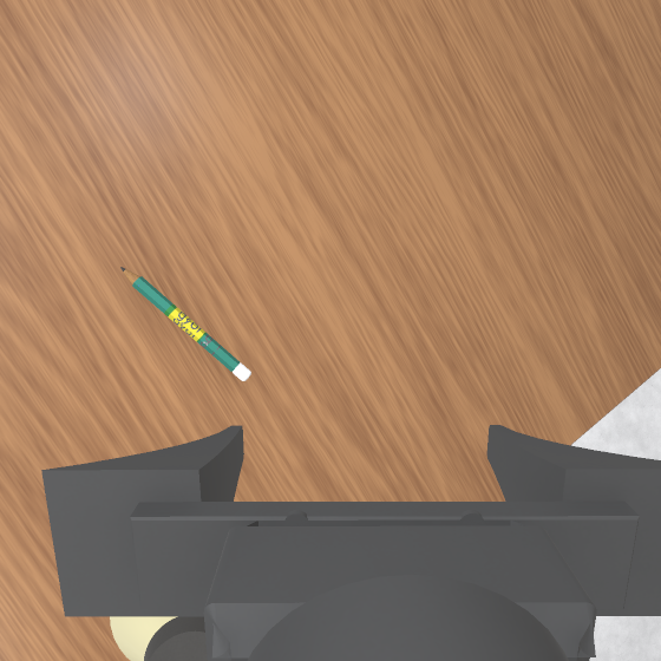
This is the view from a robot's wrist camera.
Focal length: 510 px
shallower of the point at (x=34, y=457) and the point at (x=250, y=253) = point at (x=34, y=457)
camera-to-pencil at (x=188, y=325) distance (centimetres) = 36.1
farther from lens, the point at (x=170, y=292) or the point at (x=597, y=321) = point at (x=597, y=321)
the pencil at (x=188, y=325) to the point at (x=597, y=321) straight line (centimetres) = 37.7
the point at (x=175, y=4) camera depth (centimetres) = 38.2
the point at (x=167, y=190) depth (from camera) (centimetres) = 37.2
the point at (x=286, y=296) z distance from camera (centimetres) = 39.4
